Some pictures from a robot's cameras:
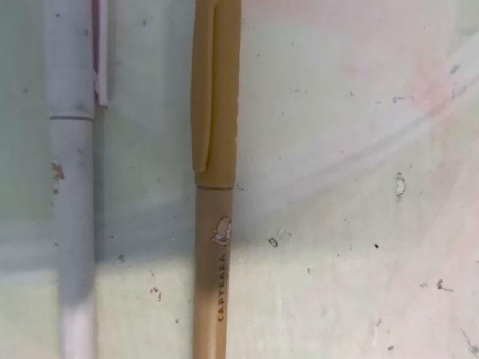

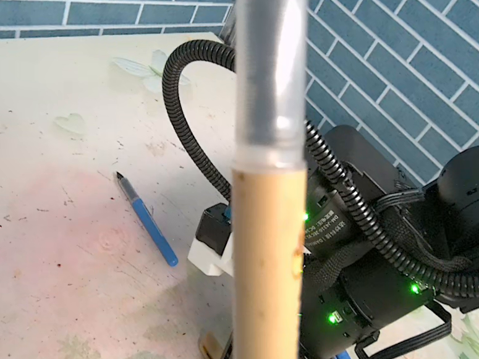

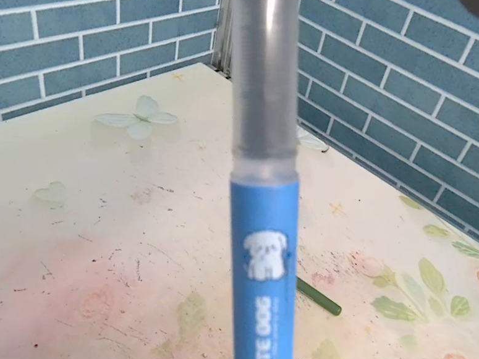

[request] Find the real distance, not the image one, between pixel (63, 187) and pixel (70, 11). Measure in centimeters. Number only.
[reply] 23.0
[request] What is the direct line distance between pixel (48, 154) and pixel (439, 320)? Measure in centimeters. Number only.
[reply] 50.9
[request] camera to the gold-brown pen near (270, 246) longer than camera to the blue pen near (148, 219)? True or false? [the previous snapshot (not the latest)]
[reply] false
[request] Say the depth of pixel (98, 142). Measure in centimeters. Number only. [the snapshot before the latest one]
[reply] 49.8
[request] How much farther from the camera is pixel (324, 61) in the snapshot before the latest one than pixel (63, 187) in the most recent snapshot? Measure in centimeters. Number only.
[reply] 26.5
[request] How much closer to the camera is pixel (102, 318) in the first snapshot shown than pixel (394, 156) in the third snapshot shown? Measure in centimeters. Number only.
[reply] 54.9
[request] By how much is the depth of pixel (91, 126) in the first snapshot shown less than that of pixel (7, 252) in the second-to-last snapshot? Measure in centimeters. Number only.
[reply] 23.6
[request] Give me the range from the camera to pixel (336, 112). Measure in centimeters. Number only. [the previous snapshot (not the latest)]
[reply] 78.0
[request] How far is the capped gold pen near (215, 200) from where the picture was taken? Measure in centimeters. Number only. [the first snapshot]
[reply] 13.3
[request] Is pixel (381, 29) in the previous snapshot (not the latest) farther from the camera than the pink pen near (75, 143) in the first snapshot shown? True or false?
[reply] true
